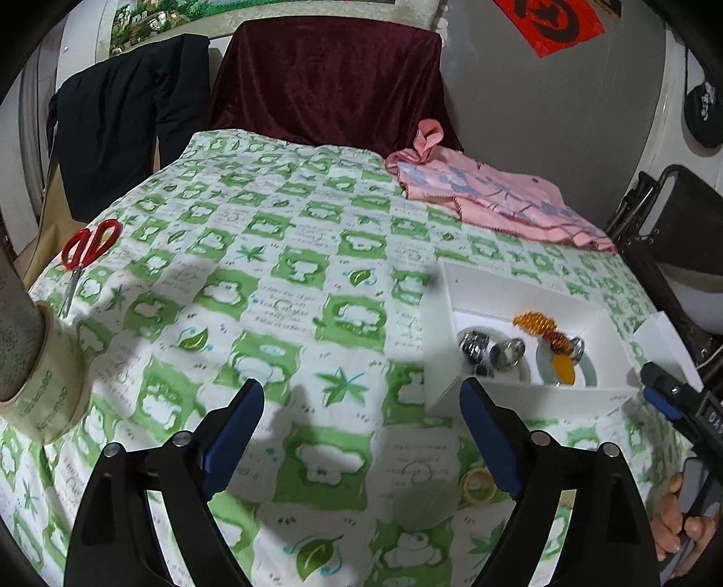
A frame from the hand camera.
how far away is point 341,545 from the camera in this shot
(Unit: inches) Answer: 3.7in.
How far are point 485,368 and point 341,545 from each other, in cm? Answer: 13.8cm.
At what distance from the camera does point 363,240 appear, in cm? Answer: 26.1cm.
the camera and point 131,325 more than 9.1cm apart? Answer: Yes.
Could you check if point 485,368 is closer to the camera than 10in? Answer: Yes.
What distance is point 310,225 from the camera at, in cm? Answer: 26.5cm.
